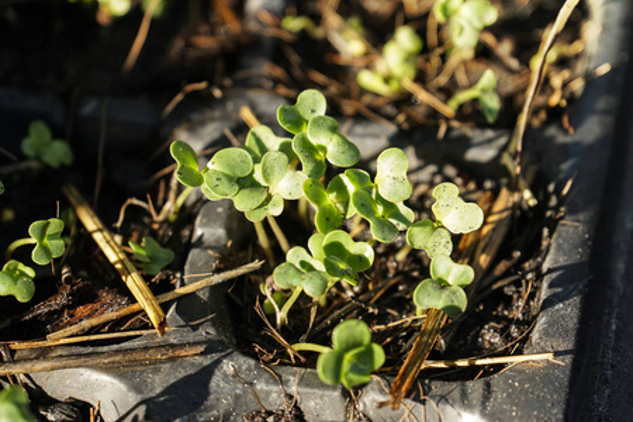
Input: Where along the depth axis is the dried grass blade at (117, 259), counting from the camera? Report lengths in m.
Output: 0.192 metres
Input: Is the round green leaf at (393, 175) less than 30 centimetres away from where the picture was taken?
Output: yes
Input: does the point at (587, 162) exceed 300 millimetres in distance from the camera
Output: no
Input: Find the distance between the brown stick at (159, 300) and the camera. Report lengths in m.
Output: 0.184 metres
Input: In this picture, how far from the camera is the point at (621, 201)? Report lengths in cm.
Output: 20.9 centimetres
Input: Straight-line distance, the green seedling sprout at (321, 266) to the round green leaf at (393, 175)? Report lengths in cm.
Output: 2.1 centimetres
